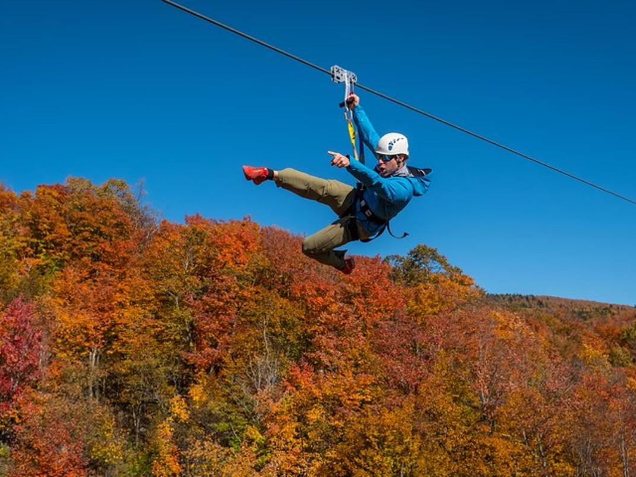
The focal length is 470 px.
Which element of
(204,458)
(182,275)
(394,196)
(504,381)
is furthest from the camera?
(182,275)

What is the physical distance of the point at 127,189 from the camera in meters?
56.5

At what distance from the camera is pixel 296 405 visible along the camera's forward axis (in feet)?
92.5

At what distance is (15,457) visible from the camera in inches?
1030

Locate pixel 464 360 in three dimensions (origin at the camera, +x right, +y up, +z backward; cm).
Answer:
(1083, -905, -3537)

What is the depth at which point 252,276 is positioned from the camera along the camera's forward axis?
37858mm

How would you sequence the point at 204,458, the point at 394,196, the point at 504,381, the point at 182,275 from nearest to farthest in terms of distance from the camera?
the point at 394,196 < the point at 204,458 < the point at 504,381 < the point at 182,275

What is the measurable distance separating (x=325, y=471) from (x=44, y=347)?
62.6 feet

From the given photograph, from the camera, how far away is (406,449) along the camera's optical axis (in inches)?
1010

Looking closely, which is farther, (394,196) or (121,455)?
(121,455)

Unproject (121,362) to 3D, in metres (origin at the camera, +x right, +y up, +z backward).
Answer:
(-13.81, -8.75, -32.82)

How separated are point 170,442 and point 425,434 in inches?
600

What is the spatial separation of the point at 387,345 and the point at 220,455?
13908 mm

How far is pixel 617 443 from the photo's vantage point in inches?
1141

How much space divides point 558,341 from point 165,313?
5778cm

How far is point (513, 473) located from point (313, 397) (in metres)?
11.9

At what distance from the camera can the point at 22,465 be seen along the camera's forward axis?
25892 mm

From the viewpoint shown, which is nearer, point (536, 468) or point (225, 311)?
point (536, 468)

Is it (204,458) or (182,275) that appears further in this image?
(182,275)

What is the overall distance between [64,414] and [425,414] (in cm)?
2116

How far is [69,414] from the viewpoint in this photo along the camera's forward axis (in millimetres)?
27231

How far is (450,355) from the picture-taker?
3462 centimetres

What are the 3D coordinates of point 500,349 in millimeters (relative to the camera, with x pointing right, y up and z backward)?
(14544, -8829, -38109)
